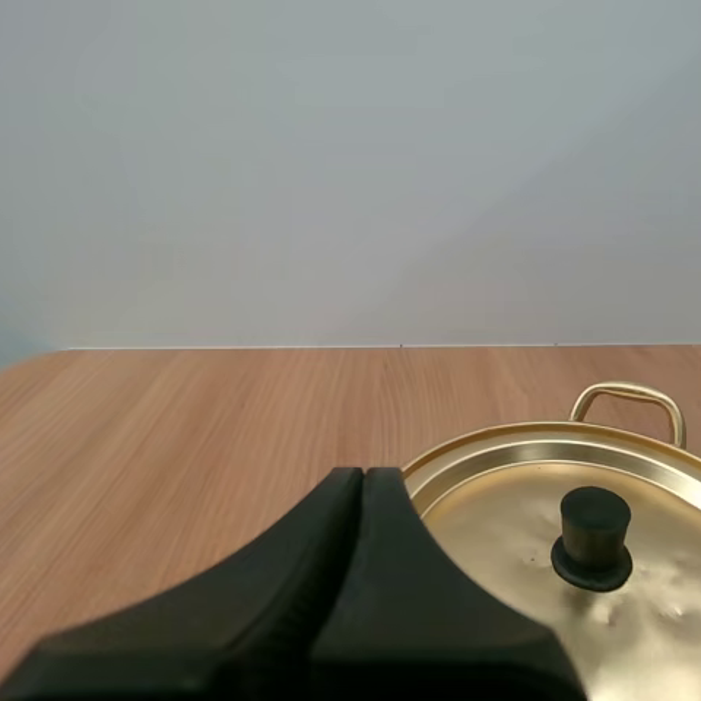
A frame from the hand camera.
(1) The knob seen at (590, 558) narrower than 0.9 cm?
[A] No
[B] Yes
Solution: A
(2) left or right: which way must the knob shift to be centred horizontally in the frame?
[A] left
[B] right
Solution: A
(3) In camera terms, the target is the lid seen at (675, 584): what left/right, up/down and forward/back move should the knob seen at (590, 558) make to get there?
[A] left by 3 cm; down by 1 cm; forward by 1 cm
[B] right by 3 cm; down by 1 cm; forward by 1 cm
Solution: B
